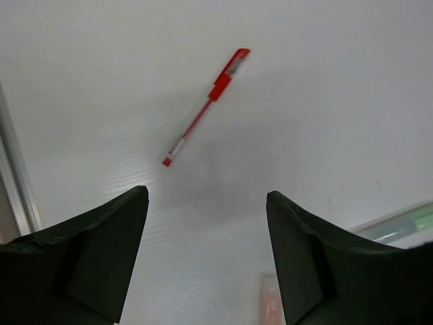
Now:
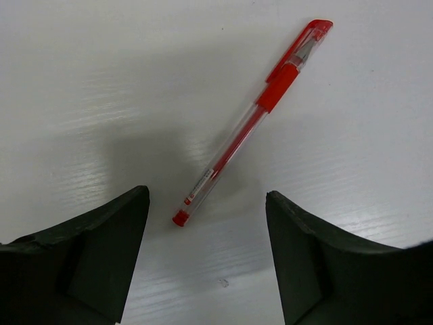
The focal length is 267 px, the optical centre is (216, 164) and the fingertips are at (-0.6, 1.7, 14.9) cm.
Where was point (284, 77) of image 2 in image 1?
[222, 81]
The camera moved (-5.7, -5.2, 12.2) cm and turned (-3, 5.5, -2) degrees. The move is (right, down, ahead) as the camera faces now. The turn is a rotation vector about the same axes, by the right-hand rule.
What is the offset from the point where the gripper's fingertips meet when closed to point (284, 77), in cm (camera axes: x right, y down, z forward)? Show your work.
In image 1: (222, 81)
Lens distortion: small
With the camera's turn undone = (222, 81) rotated by (3, -5.5, 2) degrees = (199, 65)
Shift in x = 199 - 284 = -85 px
Pixels from centre = 199 - 216 = -17 px
Depth = (focal length * move right - pixels from centre * move ahead) / shift = (267 * (-5.7) - (-17) * 12.2) / (-85) = (-1521.9 - (-207.4)) / (-85) = -1314.5 / (-85) = 15.5 cm
Right of the camera = (x - centre x) * depth / focal length = (284 - 216) * 15.5 / 267 = 3.9 cm
Down from the camera = (y - centre y) * depth / focal length = (77 - 164) * 15.5 / 267 = -5.1 cm
From the fingertips = (right, down, depth) - fingertips = (3.9, -5.1, 15.5) - (-0.6, 1.7, 14.9) = (4.5, -6.8, 0.6) cm
Between the fingers? no
